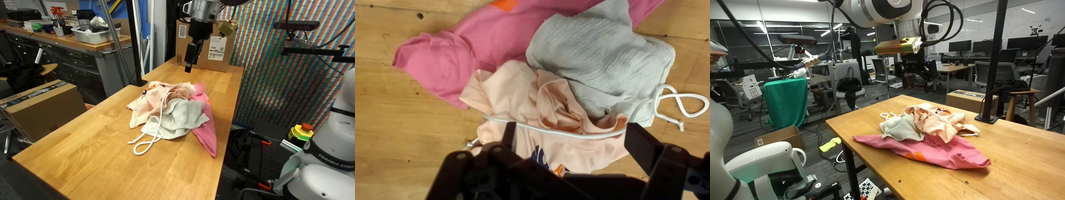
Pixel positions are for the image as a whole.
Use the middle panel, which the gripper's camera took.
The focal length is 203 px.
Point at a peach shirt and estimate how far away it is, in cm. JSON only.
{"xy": [518, 88], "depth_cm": 27.6}
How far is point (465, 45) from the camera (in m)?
0.318
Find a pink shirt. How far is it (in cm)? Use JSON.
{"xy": [443, 61], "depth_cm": 33.7}
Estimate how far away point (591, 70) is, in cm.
27.9
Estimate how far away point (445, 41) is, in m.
0.301
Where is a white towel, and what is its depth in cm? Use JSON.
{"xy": [593, 53], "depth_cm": 27.6}
